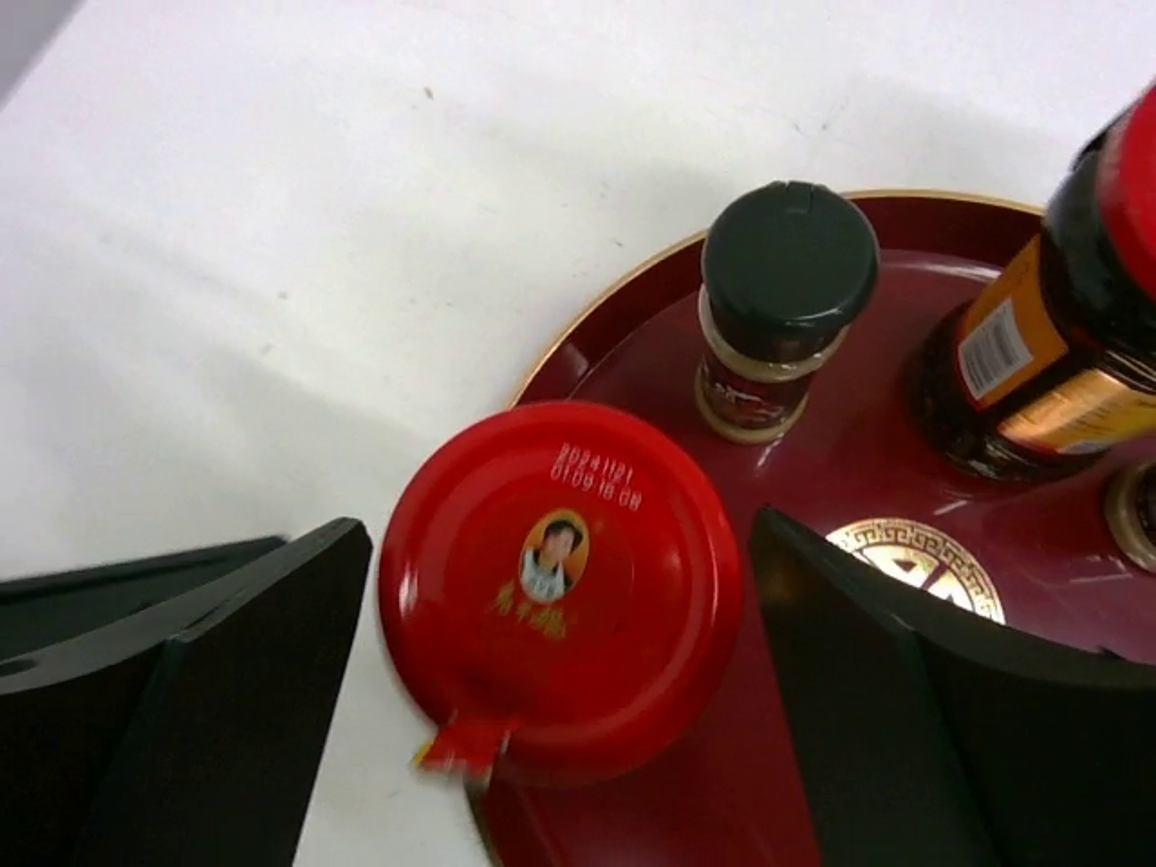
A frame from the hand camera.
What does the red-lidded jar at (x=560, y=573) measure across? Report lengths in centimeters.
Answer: 6.3 cm.
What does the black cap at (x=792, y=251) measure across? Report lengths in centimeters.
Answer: 4.0 cm.
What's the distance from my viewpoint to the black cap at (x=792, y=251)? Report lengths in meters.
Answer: 0.166 m.
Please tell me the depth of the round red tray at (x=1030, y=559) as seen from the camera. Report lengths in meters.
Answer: 0.240 m.
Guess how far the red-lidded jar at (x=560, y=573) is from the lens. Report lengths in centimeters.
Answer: 12.2 cm.
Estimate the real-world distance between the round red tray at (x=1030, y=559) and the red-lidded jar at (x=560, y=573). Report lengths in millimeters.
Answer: 197 mm.
